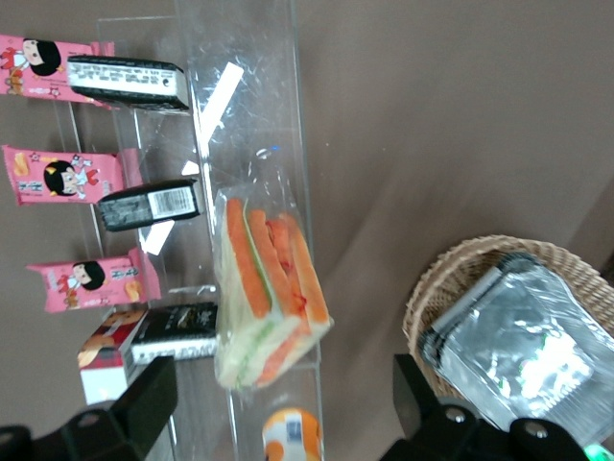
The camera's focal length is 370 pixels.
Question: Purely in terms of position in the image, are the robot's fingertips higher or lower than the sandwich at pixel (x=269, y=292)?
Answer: lower

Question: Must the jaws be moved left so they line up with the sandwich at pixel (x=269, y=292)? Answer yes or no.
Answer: yes

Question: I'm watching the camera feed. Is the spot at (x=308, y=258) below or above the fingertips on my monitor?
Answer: above

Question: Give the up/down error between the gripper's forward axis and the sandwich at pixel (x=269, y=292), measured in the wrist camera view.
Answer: up by 0.6 inches

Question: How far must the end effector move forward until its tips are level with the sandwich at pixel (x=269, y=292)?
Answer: 1.6 inches

